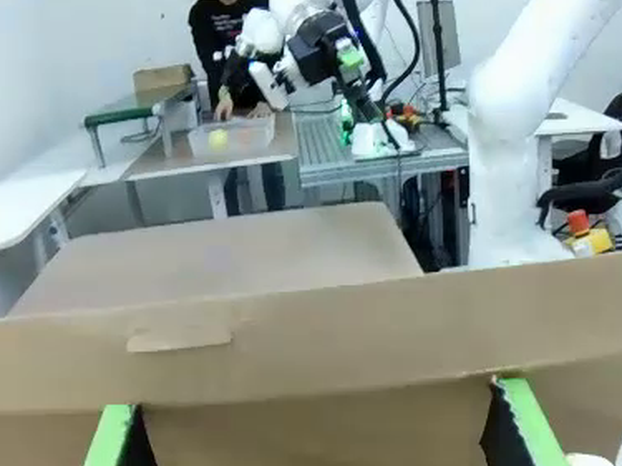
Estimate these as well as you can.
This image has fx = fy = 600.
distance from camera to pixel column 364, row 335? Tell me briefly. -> 127 millimeters.
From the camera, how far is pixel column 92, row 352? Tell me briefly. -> Somewhere near 131 millimeters.
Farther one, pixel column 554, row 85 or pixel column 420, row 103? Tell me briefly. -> Pixel column 420, row 103 lies farther out.
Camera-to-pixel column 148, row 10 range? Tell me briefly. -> Maybe 3151 millimeters.
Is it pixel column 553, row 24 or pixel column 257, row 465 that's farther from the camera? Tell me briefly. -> Pixel column 553, row 24 is the more distant one.
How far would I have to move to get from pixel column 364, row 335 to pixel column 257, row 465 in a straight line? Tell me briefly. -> It comes to 46 millimeters.
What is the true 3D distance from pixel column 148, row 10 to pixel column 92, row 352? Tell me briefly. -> Around 3392 millimeters, point to point.
